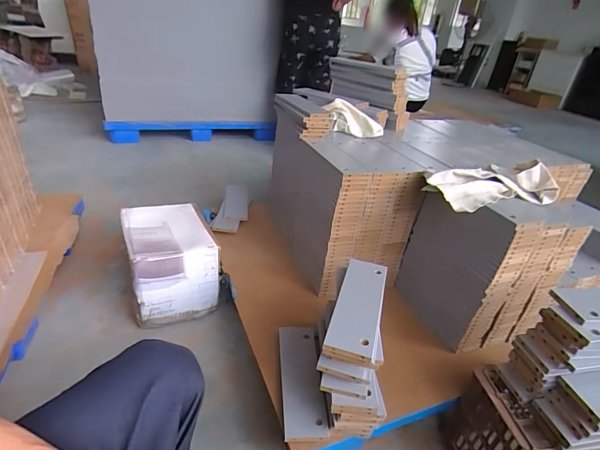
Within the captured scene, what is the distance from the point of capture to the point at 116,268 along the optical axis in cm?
118.6

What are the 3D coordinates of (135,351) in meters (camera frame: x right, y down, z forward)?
(-0.191, 0.146, 0.426)

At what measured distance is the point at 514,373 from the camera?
709mm

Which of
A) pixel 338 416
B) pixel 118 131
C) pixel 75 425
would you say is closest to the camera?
pixel 75 425

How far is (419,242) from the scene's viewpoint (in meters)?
1.011

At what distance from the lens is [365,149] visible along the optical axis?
3.619ft

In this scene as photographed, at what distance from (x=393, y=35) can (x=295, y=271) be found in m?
1.645

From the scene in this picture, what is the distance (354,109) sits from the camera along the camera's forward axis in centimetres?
109.4

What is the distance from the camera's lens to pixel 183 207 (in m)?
1.145

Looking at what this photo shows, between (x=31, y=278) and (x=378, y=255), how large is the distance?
929mm

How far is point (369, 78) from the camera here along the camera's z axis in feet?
4.102

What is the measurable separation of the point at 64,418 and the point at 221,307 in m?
0.736

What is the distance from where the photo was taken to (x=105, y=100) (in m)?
2.057

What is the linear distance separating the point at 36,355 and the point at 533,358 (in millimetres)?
1150

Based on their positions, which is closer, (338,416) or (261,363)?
(338,416)

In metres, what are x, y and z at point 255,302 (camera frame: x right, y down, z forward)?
(-0.127, 0.221, 1.050)

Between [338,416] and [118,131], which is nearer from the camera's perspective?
[338,416]

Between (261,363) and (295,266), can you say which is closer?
(261,363)

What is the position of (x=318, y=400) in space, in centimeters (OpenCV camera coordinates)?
(3.7, 34.4, 72.2)

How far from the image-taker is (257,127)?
2344 mm

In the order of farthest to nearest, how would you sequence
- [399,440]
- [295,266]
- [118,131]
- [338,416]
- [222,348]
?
1. [118,131]
2. [295,266]
3. [222,348]
4. [399,440]
5. [338,416]

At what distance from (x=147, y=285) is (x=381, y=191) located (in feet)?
2.087

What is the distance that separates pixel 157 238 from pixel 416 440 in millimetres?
816
